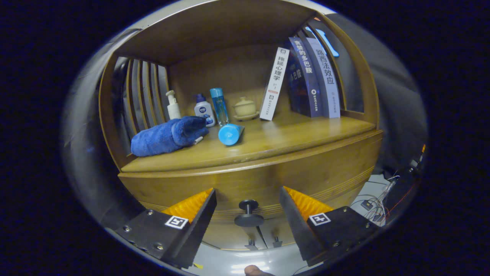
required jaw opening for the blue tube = 1.3 inches.
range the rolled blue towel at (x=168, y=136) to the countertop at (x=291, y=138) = 8.3 inches.
